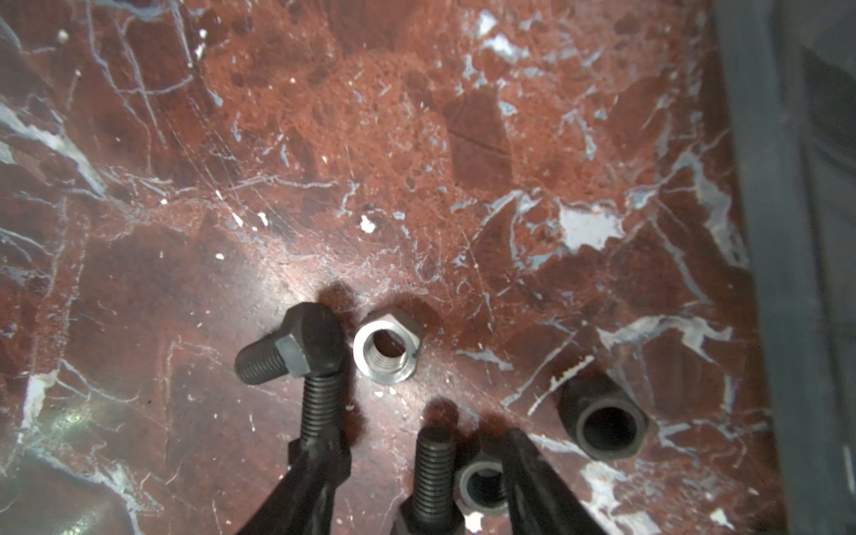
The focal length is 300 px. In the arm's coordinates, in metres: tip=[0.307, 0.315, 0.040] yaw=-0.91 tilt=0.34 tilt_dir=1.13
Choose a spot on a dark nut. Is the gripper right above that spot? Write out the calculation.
Dark nut: at (484, 484)
Going straight down, the gripper lands at: (426, 389)
Error right in the image ≈ 0.024 m
Error up in the image ≈ -0.031 m
Image right, in the arm's axes = (cos(yaw), sin(yaw)) = (cos(-0.91), sin(-0.91)) = (0.614, -0.790)
Image up, in the arm's axes = (-sin(yaw), cos(yaw)) = (0.790, 0.614)
Move = error right × image right + error up × image up = 0.024 × (0.614, -0.790) + (-0.031) × (0.790, 0.614) = (-0.010, -0.038) m
New position = tip + move = (0.307, 0.315) + (-0.010, -0.038) = (0.297, 0.277) m
Length of the move = √((-0.010)² + (-0.038)²) = 0.039 m
Lined up (within 0.02 m)? 0.039 ≥ 0.02, so no
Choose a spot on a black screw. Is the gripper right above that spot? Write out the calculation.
Black screw: at (433, 473)
Going straight down, the gripper lands at: (426, 389)
Error right in the image ≈ 0.005 m
Error up in the image ≈ -0.023 m
Image right, in the arm's axes = (cos(yaw), sin(yaw)) = (cos(-0.91), sin(-0.91)) = (0.614, -0.790)
Image up, in the arm's axes = (-sin(yaw), cos(yaw)) = (0.790, 0.614)
Move = error right × image right + error up × image up = 0.005 × (0.614, -0.790) + (-0.023) × (0.790, 0.614) = (-0.015, -0.018) m
New position = tip + move = (0.307, 0.315) + (-0.015, -0.018) = (0.292, 0.297) m
Length of the move = √((-0.015)² + (-0.018)²) = 0.023 m
Lined up (within 0.02 m)? 0.023 ≥ 0.02, so no
